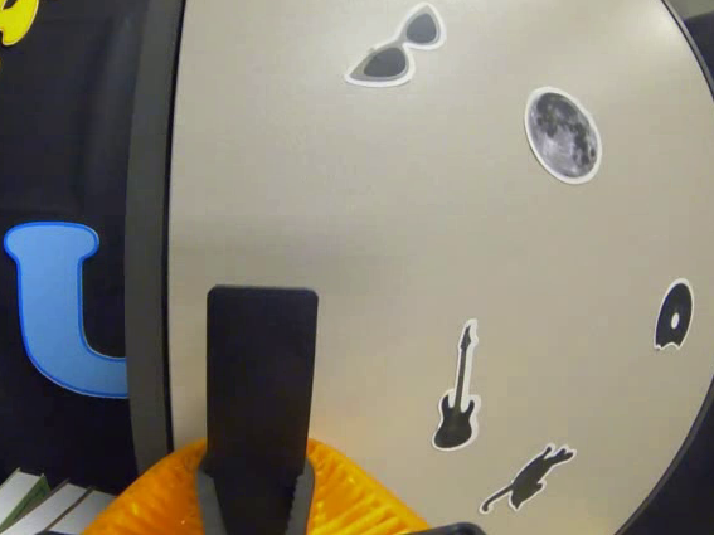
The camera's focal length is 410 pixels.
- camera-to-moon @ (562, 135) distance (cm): 16.0
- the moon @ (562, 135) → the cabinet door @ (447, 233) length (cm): 8.1
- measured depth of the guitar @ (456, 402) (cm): 15.3
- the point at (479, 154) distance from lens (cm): 14.9
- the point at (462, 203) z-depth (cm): 14.9
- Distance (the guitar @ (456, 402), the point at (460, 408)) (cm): 0.4
